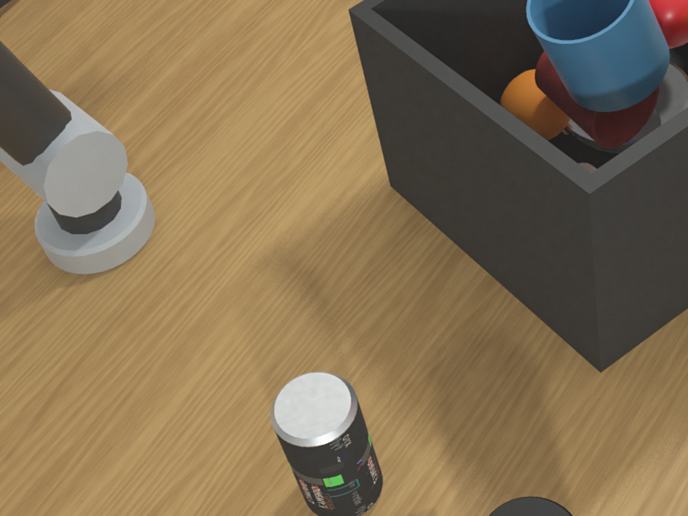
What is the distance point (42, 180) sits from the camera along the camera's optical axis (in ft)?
3.64

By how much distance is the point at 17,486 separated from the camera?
1.07 meters

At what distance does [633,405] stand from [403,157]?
310mm

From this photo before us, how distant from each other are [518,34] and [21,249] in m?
0.54

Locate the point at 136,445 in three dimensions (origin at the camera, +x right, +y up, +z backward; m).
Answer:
(-0.180, -0.162, -1.071)

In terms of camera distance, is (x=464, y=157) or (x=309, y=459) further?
(x=464, y=157)

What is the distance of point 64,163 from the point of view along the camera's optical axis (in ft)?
3.64

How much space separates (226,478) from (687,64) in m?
0.62

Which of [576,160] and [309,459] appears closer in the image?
[309,459]

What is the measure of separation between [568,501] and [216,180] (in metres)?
0.51

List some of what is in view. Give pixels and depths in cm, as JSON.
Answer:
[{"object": "can", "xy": [327, 444], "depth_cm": 89.6}]

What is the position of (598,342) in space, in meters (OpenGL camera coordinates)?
(0.205, -0.068, -0.996)

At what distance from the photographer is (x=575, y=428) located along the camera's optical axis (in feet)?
3.27

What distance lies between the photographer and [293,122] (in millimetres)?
1299

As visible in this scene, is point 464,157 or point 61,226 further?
point 61,226

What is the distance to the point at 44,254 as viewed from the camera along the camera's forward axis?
124.4 centimetres

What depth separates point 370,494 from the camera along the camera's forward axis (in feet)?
3.18

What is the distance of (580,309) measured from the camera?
38.90 inches
